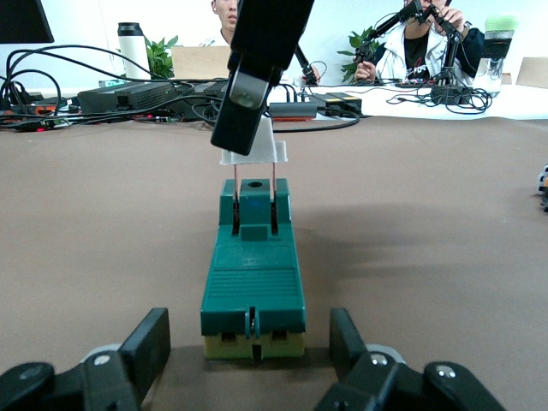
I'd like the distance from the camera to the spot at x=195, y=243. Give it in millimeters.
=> About 238 mm
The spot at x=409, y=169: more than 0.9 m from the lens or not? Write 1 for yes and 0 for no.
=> 0
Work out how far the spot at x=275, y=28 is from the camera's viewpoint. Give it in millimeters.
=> About 151 mm
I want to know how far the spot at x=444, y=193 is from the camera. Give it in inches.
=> About 12.2 in
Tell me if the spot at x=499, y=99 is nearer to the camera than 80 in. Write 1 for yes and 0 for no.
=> 1
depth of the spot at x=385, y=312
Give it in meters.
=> About 0.173 m
